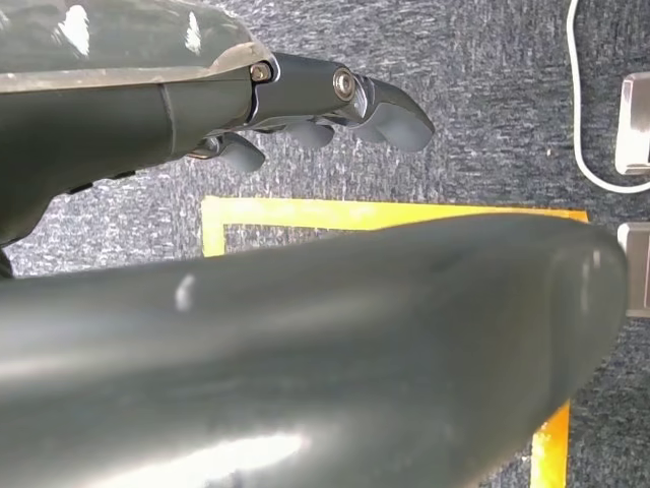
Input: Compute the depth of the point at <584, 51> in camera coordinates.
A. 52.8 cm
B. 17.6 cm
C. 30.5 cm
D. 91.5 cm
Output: A. 52.8 cm
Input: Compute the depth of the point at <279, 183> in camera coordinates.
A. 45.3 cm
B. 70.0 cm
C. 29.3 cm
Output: B. 70.0 cm
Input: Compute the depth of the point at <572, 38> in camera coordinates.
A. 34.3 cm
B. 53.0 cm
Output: B. 53.0 cm
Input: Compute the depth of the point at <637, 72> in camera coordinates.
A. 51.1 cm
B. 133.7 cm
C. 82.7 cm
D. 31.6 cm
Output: A. 51.1 cm
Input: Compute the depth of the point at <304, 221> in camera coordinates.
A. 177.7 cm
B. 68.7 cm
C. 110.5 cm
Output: B. 68.7 cm
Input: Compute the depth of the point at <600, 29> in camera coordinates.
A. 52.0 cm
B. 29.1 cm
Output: A. 52.0 cm
